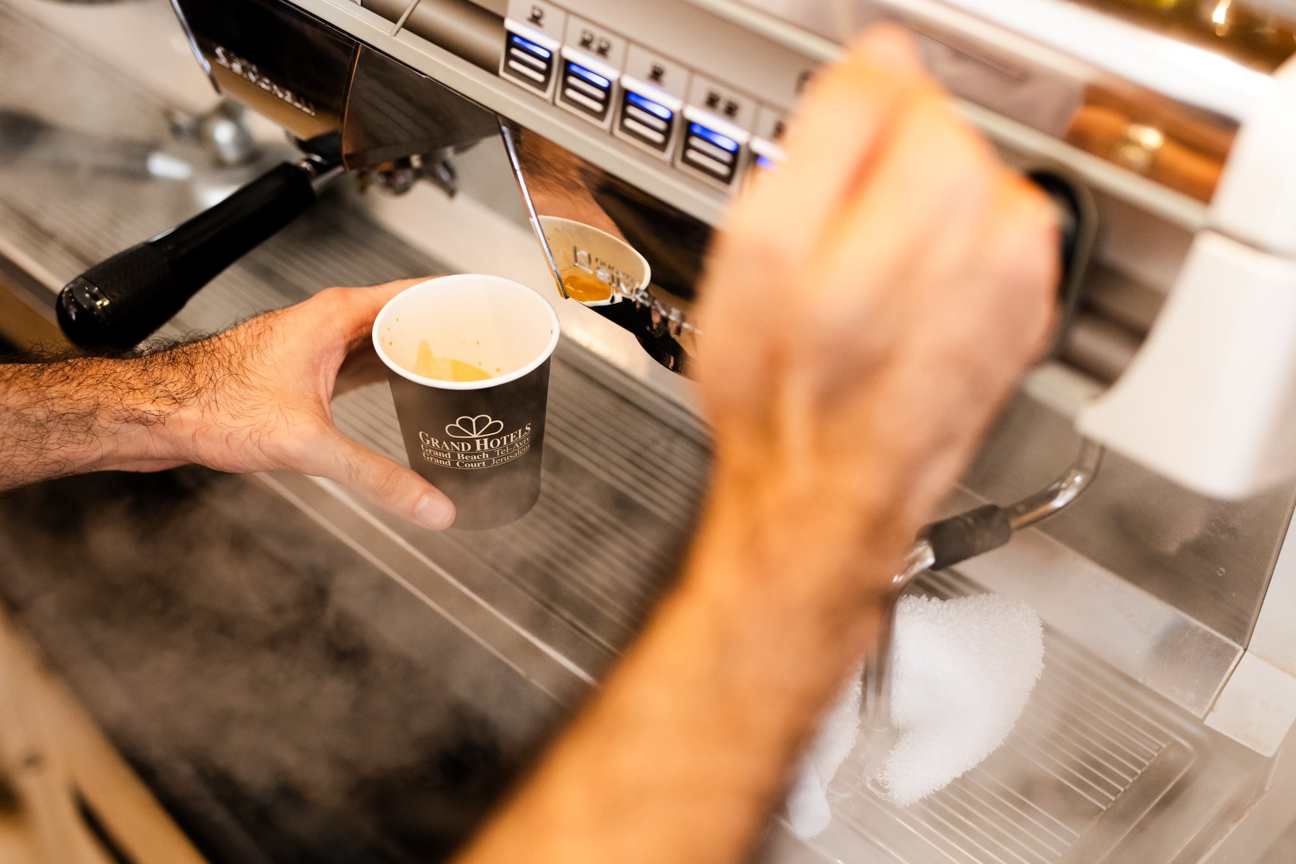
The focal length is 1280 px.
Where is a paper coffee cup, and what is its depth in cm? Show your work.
Pixel: (472, 412)
Edge pixels: (454, 277), (495, 526)
Apparent size = √((495 − 454)² + (526 − 277)²) = 252 px
Physical size ≈ 11.2 cm
Distance from the camera = focal length × physical size ÷ apparent size = 1280 × 11.2 ÷ 252 = 56.9 cm
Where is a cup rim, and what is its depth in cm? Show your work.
Pixel: (468, 383)
Edge pixels: (373, 341), (560, 329)
Apparent size = √((560 − 373)² + (341 − 329)²) = 187 px
Physical size ≈ 7.6 cm
Distance from the camera = focal length × physical size ÷ apparent size = 1280 × 7.6 ÷ 187 = 52.0 cm
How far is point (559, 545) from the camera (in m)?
0.621
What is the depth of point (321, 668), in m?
0.660
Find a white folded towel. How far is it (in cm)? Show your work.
Pixel: (931, 701)
Edge pixels: (793, 828), (1032, 610)
Apparent size = √((1032 − 793)² + (828 − 610)²) = 323 px
Physical size ≈ 14.4 cm
Distance from the camera = focal length × physical size ÷ apparent size = 1280 × 14.4 ÷ 323 = 57.1 cm
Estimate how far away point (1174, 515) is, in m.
0.571
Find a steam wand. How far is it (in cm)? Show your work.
Pixel: (962, 548)
Edge pixels: (863, 721), (1086, 439)
Apparent size = √((1086 − 863)² + (721 − 439)²) = 360 px
Physical size ≈ 15.0 cm
Distance from the camera = focal length × physical size ÷ apparent size = 1280 × 15.0 ÷ 360 = 53.3 cm
